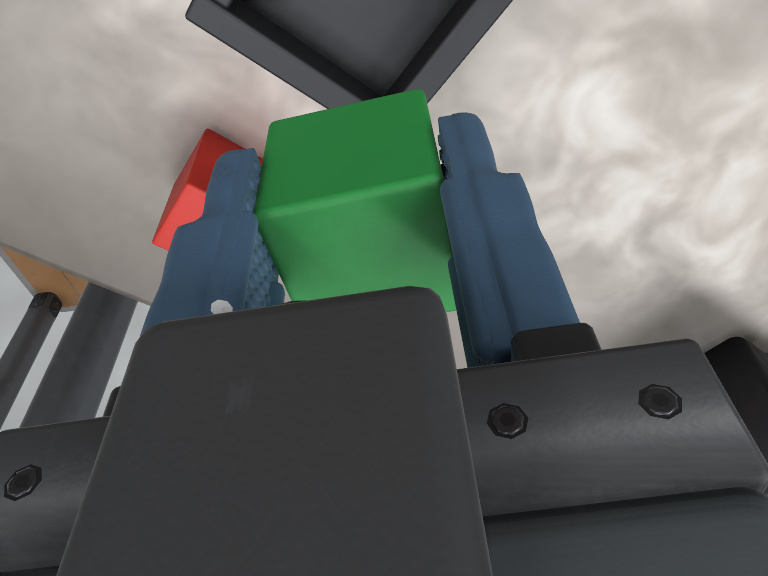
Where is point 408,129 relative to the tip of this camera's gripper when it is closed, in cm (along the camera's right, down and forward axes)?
(1.4, -1.0, -1.0)

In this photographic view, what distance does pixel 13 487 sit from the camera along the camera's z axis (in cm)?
7.3

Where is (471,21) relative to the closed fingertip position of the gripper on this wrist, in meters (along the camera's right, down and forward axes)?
(0.049, -0.096, 0.119)

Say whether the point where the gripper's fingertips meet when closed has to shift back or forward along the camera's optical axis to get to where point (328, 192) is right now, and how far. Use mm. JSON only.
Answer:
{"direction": "back", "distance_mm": 22}

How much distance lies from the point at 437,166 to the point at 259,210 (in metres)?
0.042

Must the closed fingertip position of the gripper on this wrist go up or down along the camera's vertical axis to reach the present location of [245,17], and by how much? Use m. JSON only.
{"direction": "up", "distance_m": 0.098}

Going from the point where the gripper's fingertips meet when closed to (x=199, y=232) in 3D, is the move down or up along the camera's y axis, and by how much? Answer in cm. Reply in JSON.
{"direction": "down", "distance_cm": 1.8}

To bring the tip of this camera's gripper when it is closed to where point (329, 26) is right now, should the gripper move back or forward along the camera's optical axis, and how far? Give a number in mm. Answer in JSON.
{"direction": "forward", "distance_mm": 141}

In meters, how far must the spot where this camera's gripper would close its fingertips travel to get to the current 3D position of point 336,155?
0.013

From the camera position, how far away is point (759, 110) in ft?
1.155

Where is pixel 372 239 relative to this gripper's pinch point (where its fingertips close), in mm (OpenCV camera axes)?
(5, 18, -16)

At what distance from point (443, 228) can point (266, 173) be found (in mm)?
46

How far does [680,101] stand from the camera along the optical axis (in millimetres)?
346

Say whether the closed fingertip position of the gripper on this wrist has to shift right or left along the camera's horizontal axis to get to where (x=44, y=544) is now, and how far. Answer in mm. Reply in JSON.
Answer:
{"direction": "left", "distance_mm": 31}

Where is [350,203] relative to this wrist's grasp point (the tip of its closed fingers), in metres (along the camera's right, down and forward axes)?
(0.000, 0.010, -0.023)

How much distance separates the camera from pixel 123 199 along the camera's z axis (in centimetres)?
37.8

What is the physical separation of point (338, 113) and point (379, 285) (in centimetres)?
4.9

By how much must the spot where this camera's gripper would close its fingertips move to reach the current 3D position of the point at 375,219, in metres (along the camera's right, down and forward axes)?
(0.006, 0.014, -0.020)

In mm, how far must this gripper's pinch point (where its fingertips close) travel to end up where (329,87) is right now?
158

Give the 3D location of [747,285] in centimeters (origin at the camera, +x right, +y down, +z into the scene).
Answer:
(28.6, -0.2, 45.8)
